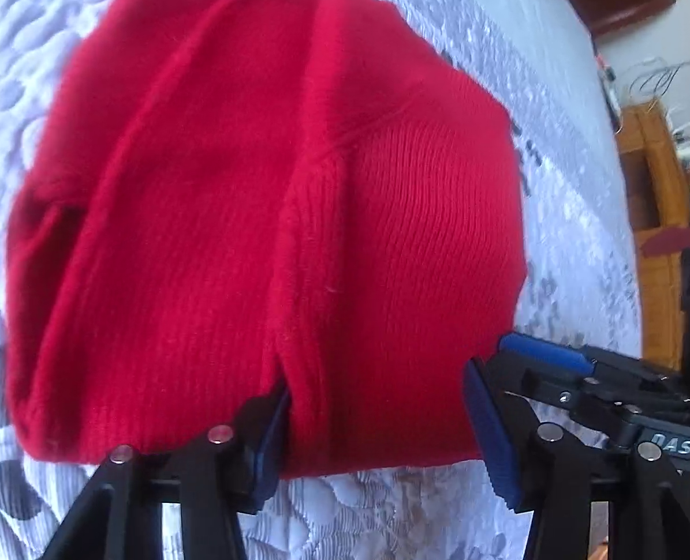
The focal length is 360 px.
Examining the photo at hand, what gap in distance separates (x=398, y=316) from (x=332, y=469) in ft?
0.217

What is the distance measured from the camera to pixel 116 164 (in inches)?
3.42

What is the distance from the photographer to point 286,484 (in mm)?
125

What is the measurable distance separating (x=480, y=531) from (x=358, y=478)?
14.7 centimetres

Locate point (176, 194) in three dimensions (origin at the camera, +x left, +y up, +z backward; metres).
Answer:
(0.055, 0.027, -0.103)

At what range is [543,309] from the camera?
1.012 ft

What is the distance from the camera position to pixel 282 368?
0.110 m

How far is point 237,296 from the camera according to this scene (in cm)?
11.2

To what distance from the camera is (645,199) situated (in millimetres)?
1425

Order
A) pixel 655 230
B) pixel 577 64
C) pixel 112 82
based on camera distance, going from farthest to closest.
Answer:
pixel 655 230 → pixel 577 64 → pixel 112 82

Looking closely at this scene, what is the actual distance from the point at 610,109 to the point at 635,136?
0.527 metres

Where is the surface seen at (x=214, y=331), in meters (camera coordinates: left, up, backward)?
(0.042, -0.016, -0.107)

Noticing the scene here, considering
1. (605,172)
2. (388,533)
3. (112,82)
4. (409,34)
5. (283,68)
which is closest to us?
(112,82)

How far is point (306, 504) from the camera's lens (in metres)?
0.128

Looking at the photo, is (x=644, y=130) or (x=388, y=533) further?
(x=644, y=130)

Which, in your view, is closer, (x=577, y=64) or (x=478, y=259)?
(x=478, y=259)

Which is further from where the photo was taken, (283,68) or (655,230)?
(655,230)

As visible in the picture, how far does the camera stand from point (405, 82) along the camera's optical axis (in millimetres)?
167

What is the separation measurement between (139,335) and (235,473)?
0.165ft

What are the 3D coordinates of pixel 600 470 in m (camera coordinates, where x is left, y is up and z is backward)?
(-0.058, -0.046, -0.058)

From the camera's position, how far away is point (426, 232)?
153 mm

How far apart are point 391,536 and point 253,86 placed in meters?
0.223

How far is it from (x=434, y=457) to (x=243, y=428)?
10.4 centimetres
